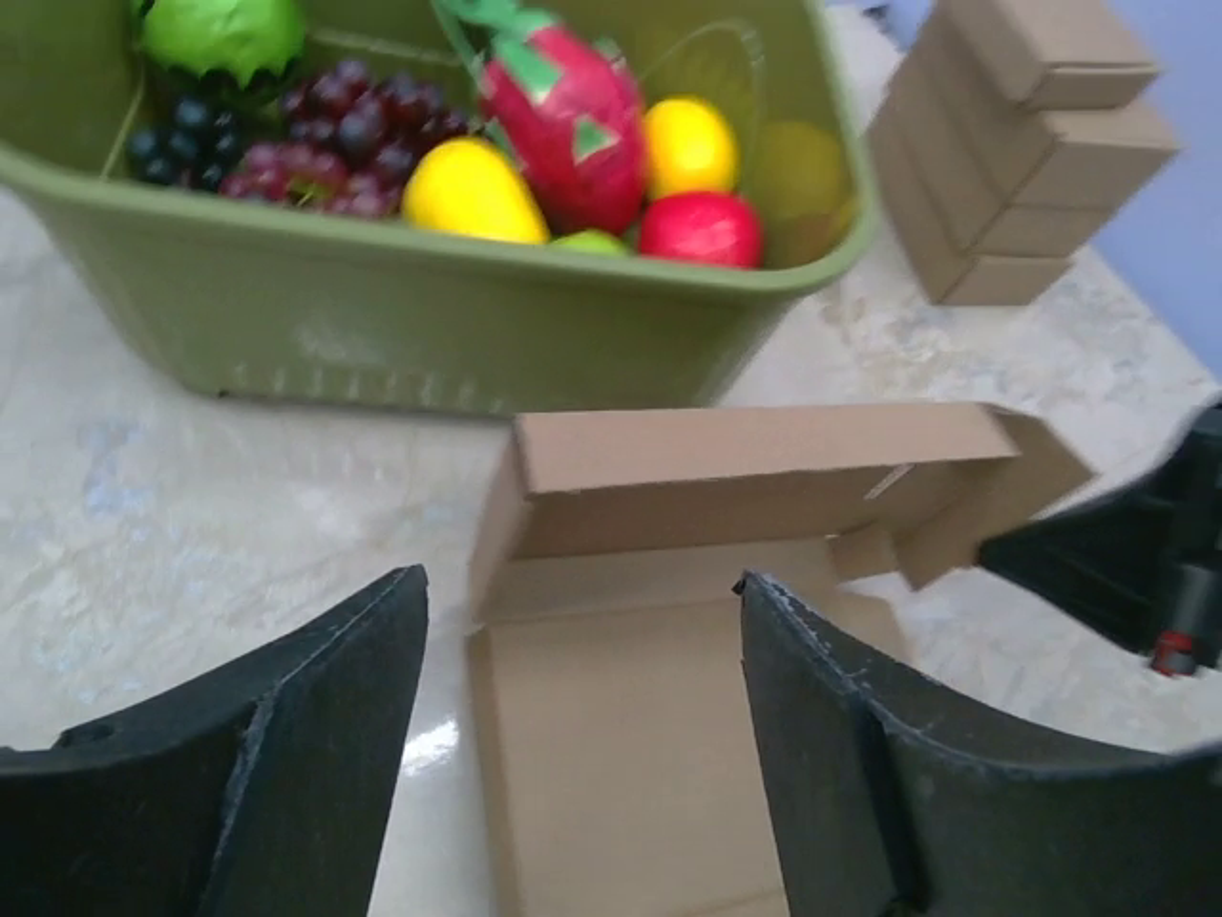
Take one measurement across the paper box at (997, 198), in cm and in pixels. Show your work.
Actual span: about 18.3 cm
Endpoints: (887, 98), (1063, 257)
Span in the image = sqrt((1063 - 887)^2 + (257 - 98)^2) = 237 px
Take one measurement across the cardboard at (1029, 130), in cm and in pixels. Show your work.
Actual span: about 15.0 cm
Endpoints: (936, 88), (1145, 182)
Span in the image = sqrt((1145 - 936)^2 + (182 - 88)^2) = 229 px
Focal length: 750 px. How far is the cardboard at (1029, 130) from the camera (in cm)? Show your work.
Depth = focal length * actual span / span in the image = 750 * 15.0 / 229 = 49.1 cm
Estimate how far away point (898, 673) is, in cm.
9.4
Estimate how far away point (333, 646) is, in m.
0.101
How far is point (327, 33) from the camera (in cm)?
45.0
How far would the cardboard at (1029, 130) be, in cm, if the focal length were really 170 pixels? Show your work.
Depth = focal length * actual span / span in the image = 170 * 15.0 / 229 = 11.1 cm
